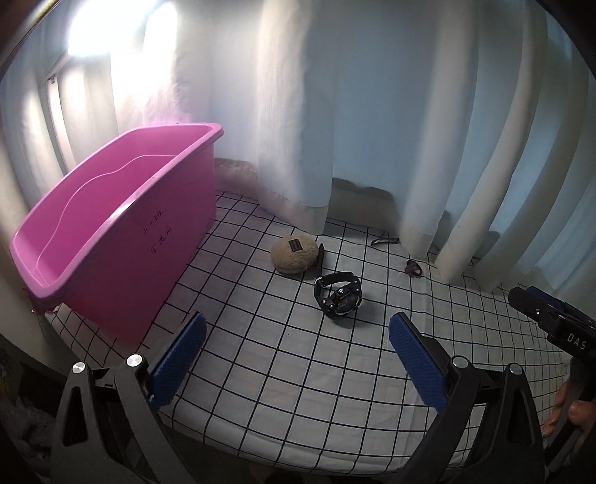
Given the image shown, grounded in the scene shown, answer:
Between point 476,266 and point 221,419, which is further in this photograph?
point 476,266

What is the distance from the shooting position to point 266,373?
10.23 inches

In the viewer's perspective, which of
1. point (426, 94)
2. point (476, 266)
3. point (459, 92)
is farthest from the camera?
point (476, 266)

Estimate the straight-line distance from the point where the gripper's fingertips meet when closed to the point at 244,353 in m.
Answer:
0.19

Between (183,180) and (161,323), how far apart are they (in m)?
0.21

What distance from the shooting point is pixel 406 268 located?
0.38m

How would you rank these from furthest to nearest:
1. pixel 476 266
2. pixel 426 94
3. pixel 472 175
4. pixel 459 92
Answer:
pixel 476 266 > pixel 472 175 > pixel 426 94 > pixel 459 92

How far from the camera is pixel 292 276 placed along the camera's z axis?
0.37 metres

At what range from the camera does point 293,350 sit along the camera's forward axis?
28.5 centimetres

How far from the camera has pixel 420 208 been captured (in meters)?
0.34

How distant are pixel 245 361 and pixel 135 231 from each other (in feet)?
0.69

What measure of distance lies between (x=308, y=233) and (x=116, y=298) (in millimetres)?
342

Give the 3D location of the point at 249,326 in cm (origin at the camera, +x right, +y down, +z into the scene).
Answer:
(-6.8, 10.9, 30.3)

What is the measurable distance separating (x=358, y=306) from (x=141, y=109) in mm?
594

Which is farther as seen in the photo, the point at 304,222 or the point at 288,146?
the point at 304,222

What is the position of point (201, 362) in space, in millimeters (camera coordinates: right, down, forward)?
(-128, 152, 257)

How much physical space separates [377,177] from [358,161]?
4.8cm

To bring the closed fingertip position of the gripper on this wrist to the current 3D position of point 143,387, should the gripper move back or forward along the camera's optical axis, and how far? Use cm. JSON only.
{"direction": "back", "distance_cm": 7.7}

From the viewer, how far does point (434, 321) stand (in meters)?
0.32

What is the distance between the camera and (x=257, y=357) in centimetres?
27.4

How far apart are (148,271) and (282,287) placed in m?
0.20

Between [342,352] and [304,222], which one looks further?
[304,222]

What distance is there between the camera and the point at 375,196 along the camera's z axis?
420mm

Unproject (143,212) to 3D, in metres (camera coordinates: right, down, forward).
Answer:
(-0.170, -0.041, 0.208)

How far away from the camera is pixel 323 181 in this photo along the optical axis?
1.165ft

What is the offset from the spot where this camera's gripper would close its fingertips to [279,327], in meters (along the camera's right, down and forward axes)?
(-0.025, 0.076, 0.176)

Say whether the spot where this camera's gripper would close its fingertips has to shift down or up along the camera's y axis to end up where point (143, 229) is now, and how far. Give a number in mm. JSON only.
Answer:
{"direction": "up", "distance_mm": 57}
